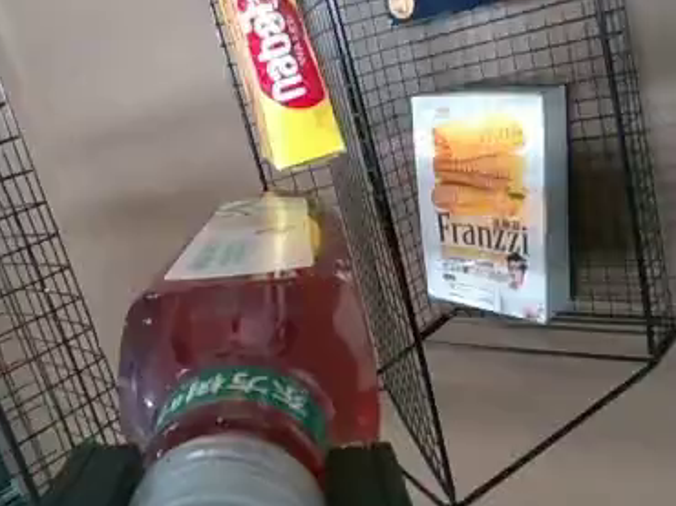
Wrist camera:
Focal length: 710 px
Question: i wonder if the Franzzi box located at (492, 200) is wider than 2 in
Answer: yep

Question: How long is the Franzzi box located at (492, 200), measured along its longest visible side (inches)? Reply in plain English.
Answer: The longest side of the Franzzi box located at (492, 200) is approximately 6.4 in.

